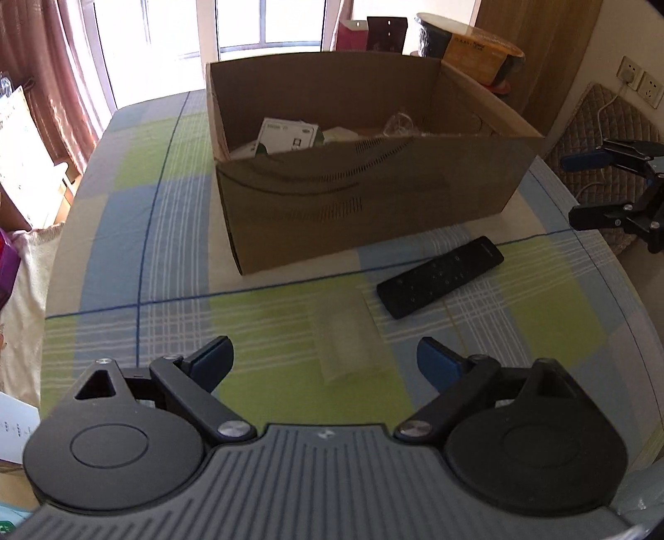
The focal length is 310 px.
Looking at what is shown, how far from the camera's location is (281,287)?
0.277 meters

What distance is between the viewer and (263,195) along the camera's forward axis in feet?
0.679

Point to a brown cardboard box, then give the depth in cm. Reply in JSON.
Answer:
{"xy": [353, 199], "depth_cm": 24.5}

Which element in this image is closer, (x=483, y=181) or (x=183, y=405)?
(x=183, y=405)

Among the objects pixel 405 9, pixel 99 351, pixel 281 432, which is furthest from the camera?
pixel 405 9

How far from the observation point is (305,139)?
26.1 centimetres

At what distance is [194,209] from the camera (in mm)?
319

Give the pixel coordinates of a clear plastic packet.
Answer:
(350, 343)

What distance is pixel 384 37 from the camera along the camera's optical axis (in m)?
0.387

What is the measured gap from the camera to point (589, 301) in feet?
0.972

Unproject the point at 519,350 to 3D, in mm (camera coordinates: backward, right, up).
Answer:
(-257, 192, -84)

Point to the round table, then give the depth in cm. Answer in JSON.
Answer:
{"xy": [125, 257], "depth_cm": 27.5}

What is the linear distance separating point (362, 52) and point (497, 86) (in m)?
0.288

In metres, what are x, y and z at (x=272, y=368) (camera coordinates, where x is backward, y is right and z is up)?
(-0.235, -0.043, -0.081)

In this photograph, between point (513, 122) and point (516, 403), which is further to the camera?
point (513, 122)

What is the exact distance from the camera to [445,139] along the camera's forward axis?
0.217m

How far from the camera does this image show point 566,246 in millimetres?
349

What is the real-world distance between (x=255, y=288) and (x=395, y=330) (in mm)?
130

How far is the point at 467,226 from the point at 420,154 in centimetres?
15.9

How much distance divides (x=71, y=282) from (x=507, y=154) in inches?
18.61

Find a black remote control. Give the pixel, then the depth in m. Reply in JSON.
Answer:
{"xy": [439, 276], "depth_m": 0.287}
